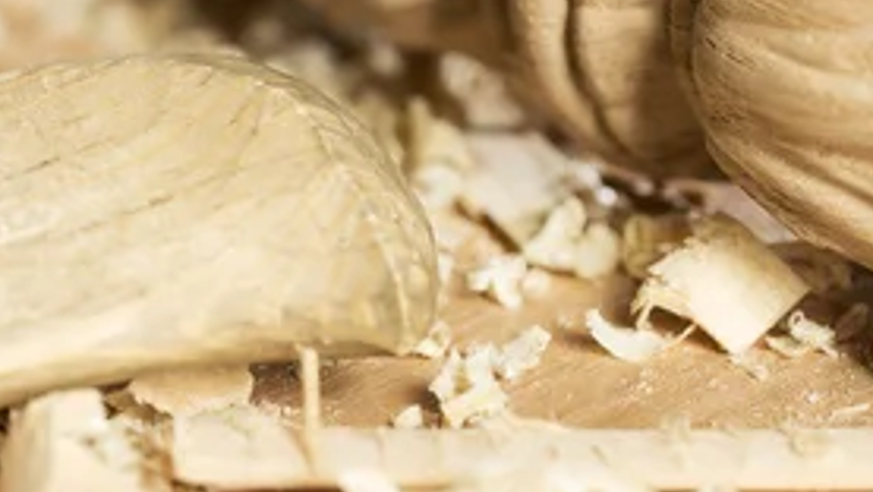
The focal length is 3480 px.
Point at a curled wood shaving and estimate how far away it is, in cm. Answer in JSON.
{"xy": [723, 285], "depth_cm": 29.0}
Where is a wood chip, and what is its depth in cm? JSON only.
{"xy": [616, 449], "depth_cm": 27.0}
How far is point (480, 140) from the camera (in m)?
0.329
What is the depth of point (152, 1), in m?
0.376
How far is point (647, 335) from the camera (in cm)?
29.1
